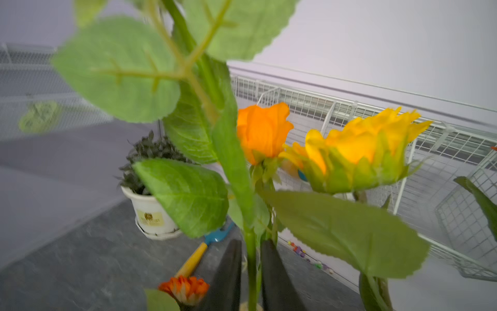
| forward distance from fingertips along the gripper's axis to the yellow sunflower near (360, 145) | 3 cm. |
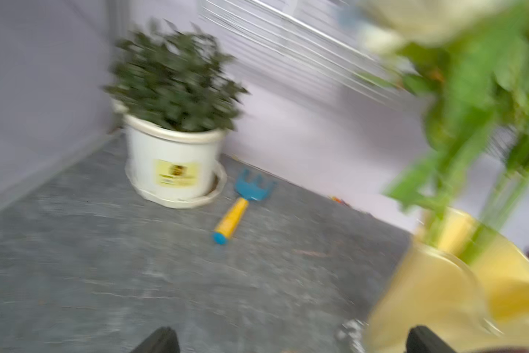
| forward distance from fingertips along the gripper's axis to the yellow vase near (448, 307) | 9 cm. |
